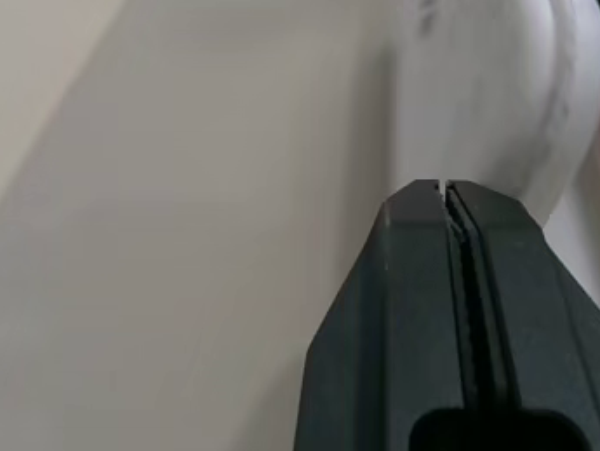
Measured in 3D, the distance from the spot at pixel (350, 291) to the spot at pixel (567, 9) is 5.1 cm.
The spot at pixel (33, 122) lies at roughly 30.8 cm from the camera.
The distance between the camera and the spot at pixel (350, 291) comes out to 7.1 cm.
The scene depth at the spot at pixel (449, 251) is 7.2 cm.
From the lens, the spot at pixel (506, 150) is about 9.3 cm away.
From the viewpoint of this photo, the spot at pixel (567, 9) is 8.9 cm away.
